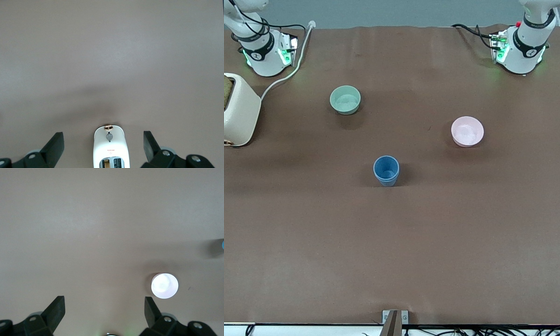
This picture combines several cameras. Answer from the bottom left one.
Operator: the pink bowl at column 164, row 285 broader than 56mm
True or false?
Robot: True.
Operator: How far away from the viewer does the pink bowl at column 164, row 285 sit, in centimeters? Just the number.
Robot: 63.8
